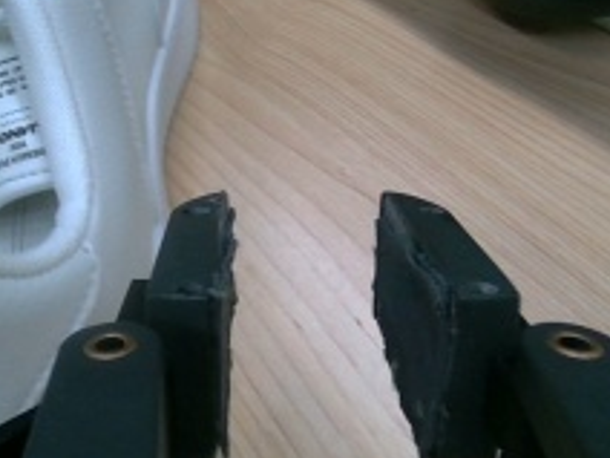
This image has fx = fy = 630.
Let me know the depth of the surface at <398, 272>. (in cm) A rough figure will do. ~9 centimetres
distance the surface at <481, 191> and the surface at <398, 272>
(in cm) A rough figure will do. ~12 centimetres
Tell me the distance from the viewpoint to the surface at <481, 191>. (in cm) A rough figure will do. ~20 centimetres
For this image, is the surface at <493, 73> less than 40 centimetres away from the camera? yes
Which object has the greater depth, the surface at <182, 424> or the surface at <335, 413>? the surface at <335, 413>
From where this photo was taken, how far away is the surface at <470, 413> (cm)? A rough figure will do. ~8 centimetres
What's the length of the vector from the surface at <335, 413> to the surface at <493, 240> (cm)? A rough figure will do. ~7 centimetres
